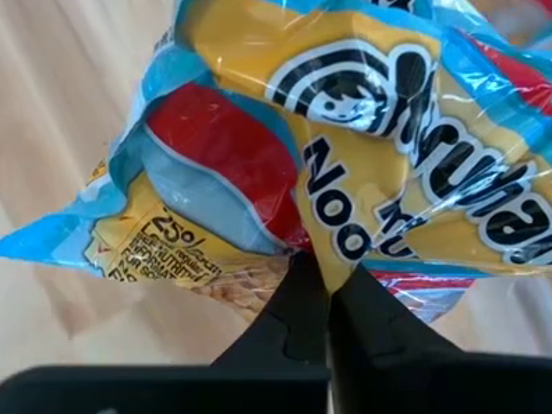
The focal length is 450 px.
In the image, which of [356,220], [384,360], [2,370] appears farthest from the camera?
[2,370]

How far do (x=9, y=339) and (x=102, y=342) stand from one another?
0.048m

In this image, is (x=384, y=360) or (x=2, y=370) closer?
(x=384, y=360)

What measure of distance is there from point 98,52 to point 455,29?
23.5 cm

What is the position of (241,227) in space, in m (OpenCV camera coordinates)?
(-0.007, 0.004, 0.099)

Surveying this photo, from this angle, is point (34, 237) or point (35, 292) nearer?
point (34, 237)

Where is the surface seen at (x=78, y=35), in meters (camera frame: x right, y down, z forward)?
(-0.118, -0.103, 0.267)

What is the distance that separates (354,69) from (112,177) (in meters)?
0.057

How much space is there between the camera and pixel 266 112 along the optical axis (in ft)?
0.286

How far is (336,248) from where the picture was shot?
0.087 meters

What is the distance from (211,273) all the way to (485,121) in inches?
2.71

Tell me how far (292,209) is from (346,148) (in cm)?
2.0

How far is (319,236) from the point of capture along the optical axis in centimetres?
8.8

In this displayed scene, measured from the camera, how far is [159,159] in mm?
95

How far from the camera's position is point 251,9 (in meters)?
0.081

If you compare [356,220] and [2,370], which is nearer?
[356,220]

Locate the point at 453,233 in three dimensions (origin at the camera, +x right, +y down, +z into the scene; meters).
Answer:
(0.039, 0.006, 0.101)

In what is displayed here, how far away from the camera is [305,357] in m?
0.060

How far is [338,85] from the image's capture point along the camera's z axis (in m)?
0.077

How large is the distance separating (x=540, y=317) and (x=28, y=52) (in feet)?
1.126

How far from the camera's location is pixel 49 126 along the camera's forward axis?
25.7 centimetres

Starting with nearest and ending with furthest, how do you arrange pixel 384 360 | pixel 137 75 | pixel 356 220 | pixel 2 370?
pixel 384 360
pixel 356 220
pixel 2 370
pixel 137 75

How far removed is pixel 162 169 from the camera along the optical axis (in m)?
0.096
